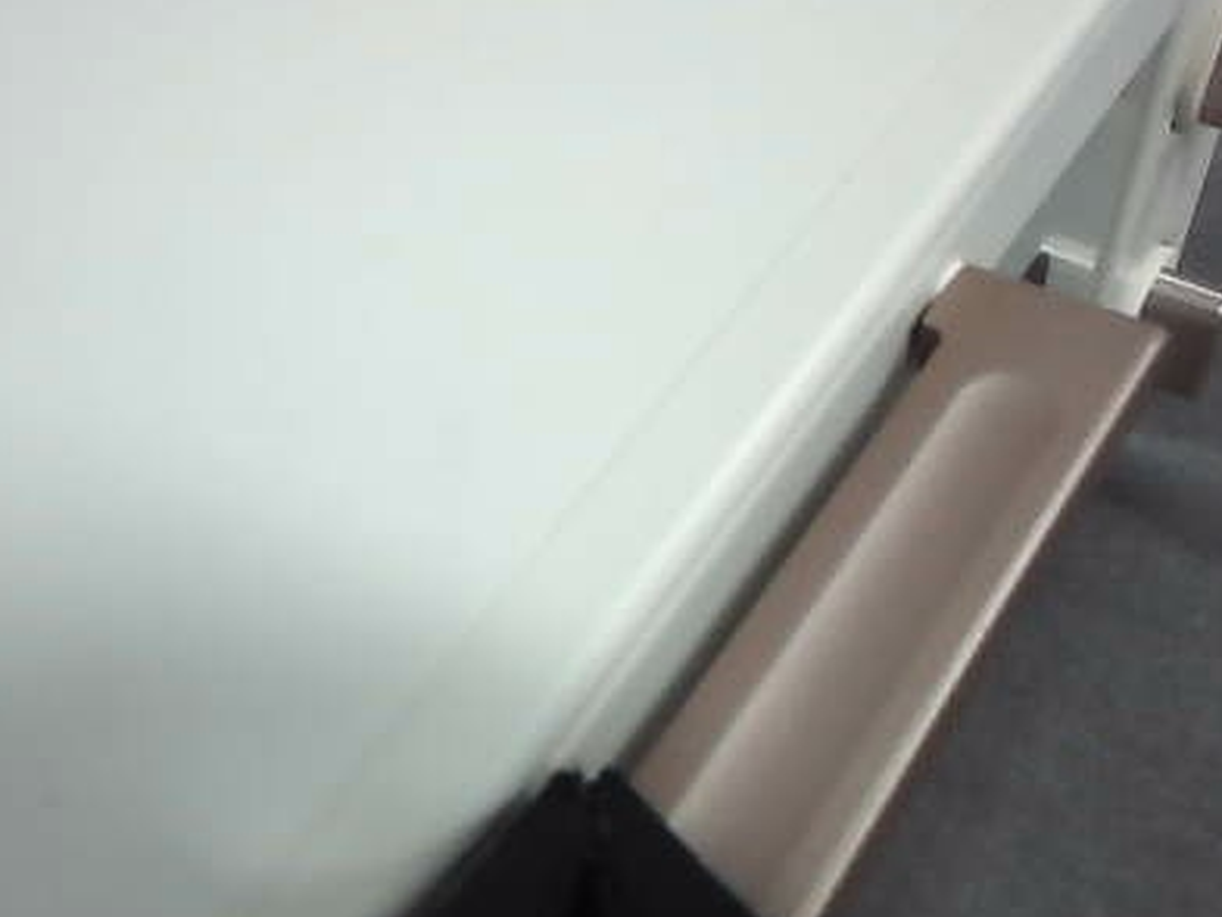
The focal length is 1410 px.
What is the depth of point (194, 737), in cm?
13.7
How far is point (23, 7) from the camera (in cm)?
20.5
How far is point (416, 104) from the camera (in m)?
0.18
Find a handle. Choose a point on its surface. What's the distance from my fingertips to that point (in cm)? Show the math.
Where the fingertips would meet: at (595, 875), depth ~ 12.3 cm
Handle: at (780, 765), depth ~ 13.6 cm
Ahead = object depth - fingertip depth = 13.6 - 12.3 = 1.3 cm
Right of the fingertips ~ 1.8 cm
Down from the fingertips ~ -0.7 cm
Total distance = sqrt(ahead**2 + right**2 + down**2) = sqrt(1.3**2 + 1.8**2 + (-0.7)**2) = 2.3 cm
